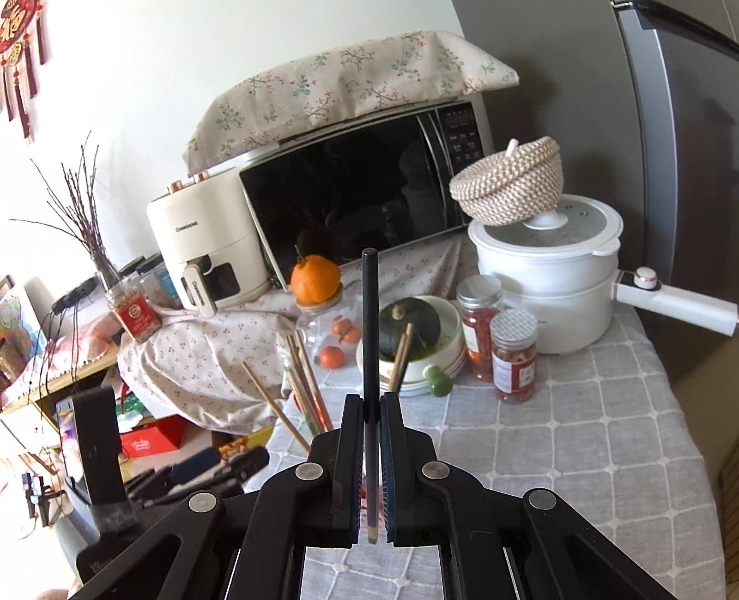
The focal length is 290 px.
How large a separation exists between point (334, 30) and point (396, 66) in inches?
16.17

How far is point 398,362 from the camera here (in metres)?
0.278

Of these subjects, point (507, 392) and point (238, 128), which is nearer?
point (507, 392)

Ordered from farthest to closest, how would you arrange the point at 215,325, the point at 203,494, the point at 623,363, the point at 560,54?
the point at 215,325
the point at 560,54
the point at 623,363
the point at 203,494

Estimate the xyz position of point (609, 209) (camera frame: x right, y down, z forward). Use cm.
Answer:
(36.4, -15.2, 40.3)

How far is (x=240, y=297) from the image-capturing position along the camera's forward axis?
69.5 centimetres

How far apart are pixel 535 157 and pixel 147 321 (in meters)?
0.841

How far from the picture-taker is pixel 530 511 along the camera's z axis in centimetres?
6.1

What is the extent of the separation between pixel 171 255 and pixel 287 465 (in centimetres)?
50.3

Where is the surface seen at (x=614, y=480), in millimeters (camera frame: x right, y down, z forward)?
(274, 192, 269)

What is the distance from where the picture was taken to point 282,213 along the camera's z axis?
0.580 meters

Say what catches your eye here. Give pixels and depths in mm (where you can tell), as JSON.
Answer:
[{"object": "floral cloth", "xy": [342, 87], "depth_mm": 470}, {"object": "grey refrigerator", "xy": [669, 138]}]

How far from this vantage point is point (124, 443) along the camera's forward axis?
0.844 m

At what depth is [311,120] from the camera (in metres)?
0.488

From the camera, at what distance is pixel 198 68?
2.110 feet

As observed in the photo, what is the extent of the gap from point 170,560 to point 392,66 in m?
0.633

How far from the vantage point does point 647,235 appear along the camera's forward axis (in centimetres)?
43.0

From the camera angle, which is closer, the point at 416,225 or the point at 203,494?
the point at 203,494
